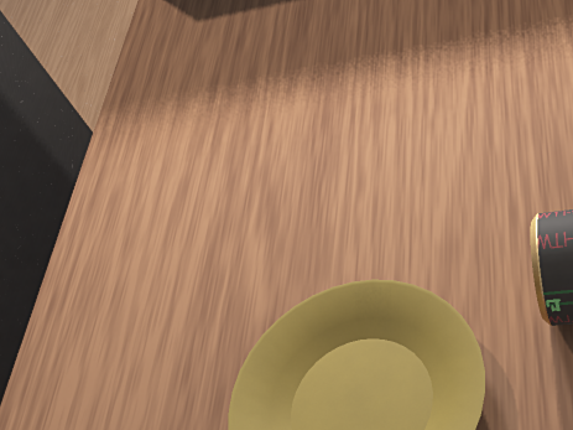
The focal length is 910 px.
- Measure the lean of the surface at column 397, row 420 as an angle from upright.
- Around 90°
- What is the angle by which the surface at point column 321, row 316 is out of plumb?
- Around 62°
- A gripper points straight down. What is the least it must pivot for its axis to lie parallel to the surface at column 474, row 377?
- Around 64°
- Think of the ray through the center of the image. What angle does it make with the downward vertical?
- Around 45°
